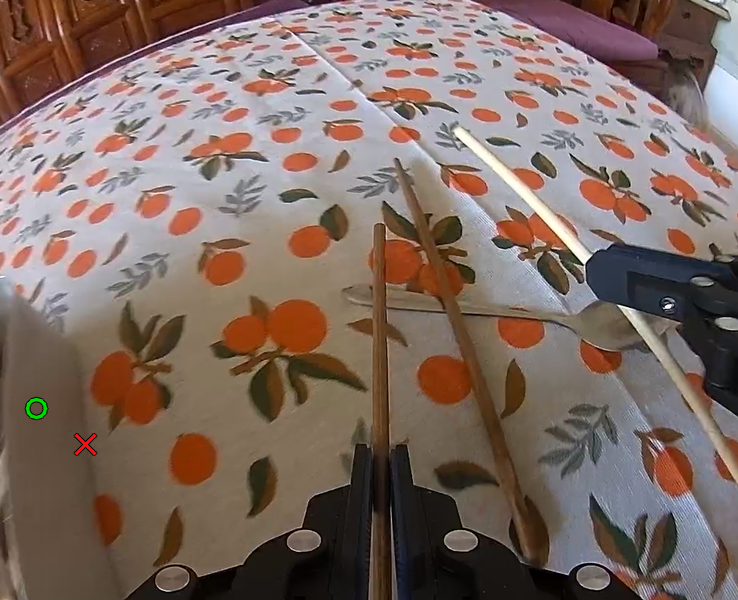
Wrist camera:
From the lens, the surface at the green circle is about 11.6 centimeters away.
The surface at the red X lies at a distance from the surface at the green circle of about 3.5 centimeters.
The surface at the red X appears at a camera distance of 14.3 centimeters.
